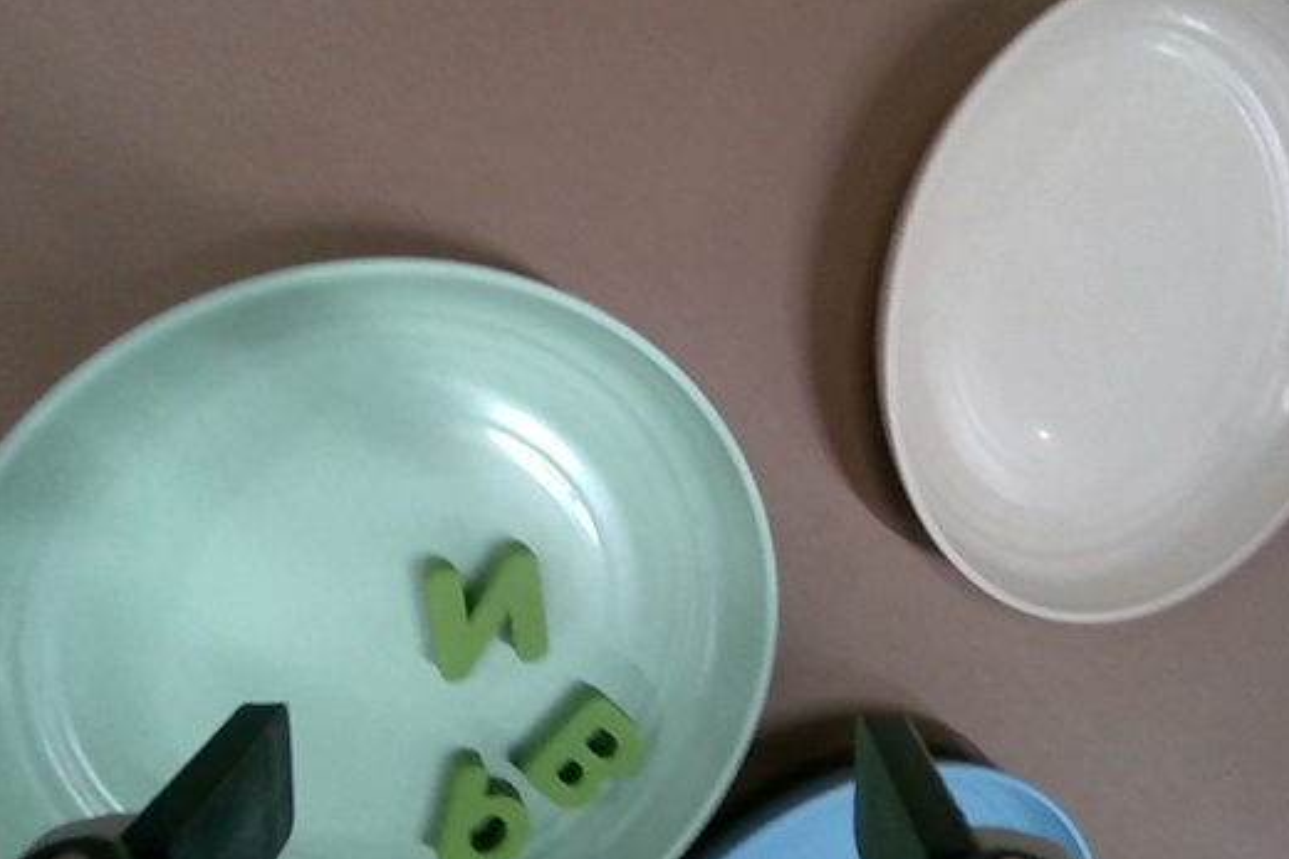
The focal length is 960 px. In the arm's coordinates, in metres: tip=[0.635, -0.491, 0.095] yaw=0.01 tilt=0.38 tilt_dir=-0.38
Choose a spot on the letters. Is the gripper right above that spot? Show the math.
Letters: pixel (567, 793)
Spot straight below the gripper: (469, 557)
Error right in the picture ≈ 0.021 m
Error up in the picture ≈ -0.070 m
Picture right, in the arm's axes = (cos(yaw), sin(yaw)) = (cos(0.01), sin(0.01)) = (1.000, 0.010)
Picture up, in the arm's axes = (-sin(yaw), cos(yaw)) = (-0.010, 1.000)
Move = error right × picture right + error up × picture up = 0.021 × (1.000, 0.010) + (-0.070) × (-0.010, 1.000) = (0.022, -0.070) m
New position = tip + move = (0.635, -0.491) + (0.022, -0.070) = (0.657, -0.561) m
Length of the move = √(0.022² + (-0.070)²) = 0.073 m
Lined up (within 0.02 m)? 0.073 ≥ 0.02, so no
